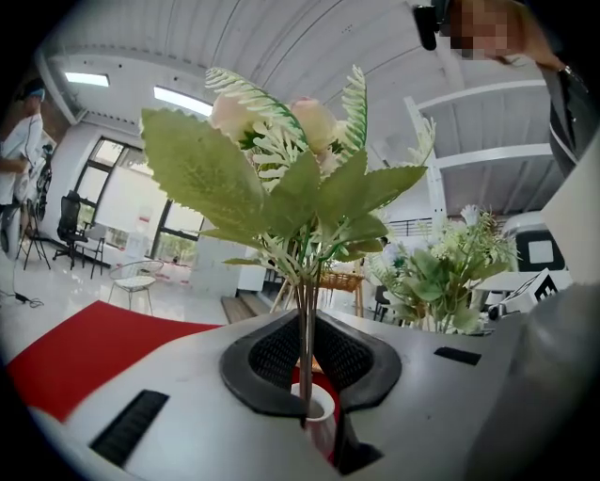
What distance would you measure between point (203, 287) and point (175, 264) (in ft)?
2.430

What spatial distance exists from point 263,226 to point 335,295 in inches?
152.11

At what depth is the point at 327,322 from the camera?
0.083 metres

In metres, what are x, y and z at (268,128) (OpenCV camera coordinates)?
(-0.028, -0.098, 0.104)

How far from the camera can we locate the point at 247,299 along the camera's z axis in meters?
2.349

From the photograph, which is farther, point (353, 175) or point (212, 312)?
point (212, 312)

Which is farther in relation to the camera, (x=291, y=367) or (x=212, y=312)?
(x=212, y=312)

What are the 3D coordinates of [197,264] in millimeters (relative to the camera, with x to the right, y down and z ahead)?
(-1784, 429, 2164)

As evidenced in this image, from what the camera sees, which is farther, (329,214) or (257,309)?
(257,309)

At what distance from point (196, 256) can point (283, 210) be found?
2761 millimetres

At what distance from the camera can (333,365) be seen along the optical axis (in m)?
0.072

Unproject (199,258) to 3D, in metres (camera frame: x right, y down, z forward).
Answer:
(-1.753, 0.314, 2.186)

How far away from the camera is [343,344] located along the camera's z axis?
67 millimetres

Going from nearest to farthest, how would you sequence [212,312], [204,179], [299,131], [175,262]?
1. [204,179]
2. [299,131]
3. [212,312]
4. [175,262]

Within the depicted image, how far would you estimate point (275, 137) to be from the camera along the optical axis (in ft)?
0.341

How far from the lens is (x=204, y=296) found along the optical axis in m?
2.152

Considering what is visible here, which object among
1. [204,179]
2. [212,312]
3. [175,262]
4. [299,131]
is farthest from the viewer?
[175,262]

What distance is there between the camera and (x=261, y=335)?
6.5cm

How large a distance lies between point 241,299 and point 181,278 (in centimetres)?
116.7

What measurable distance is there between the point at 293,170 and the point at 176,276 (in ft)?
9.916

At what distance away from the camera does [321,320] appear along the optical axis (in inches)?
3.49

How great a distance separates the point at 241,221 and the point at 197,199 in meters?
0.030

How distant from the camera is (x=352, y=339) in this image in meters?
0.063
